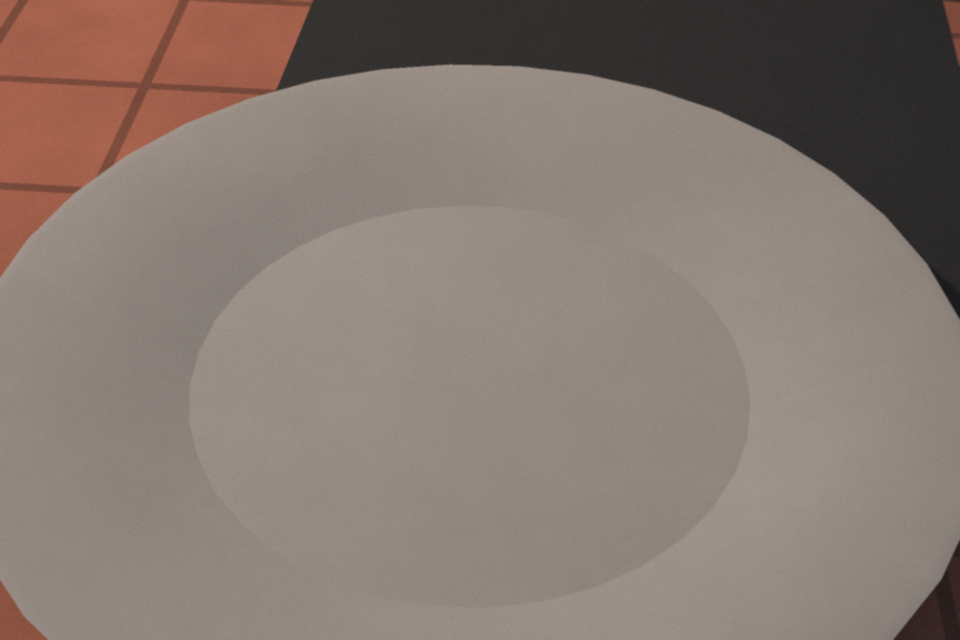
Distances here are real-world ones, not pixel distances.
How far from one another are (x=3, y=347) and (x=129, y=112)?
0.13m

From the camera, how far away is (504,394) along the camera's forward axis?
13.59 inches

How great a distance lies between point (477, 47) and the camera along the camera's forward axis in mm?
472

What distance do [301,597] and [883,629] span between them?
12.1 centimetres

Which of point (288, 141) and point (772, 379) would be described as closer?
point (772, 379)

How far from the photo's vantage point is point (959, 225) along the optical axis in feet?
1.32

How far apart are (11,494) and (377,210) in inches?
5.47

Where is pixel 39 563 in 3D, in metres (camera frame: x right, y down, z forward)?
(-0.092, 0.051, 0.289)

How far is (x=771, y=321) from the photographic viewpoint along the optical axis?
361 mm

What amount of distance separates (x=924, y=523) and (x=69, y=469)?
190 millimetres

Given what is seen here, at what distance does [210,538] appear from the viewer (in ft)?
1.01

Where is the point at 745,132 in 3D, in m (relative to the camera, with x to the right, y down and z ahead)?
(0.078, -0.055, 0.404)

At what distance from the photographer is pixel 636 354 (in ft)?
1.17

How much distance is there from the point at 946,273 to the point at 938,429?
8.1 cm

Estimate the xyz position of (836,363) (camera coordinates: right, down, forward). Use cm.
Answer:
(8.9, 1.1, 34.5)

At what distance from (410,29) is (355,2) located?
0.03m

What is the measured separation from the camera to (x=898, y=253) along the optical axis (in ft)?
1.20

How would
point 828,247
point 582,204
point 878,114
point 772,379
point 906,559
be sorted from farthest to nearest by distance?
point 878,114, point 582,204, point 828,247, point 772,379, point 906,559

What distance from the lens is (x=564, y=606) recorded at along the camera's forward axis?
0.974 feet

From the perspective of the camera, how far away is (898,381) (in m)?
0.34

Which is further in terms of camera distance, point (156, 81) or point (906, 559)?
point (156, 81)

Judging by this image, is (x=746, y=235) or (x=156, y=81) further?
(x=156, y=81)

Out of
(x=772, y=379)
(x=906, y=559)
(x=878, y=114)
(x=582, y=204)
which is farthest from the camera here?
(x=878, y=114)
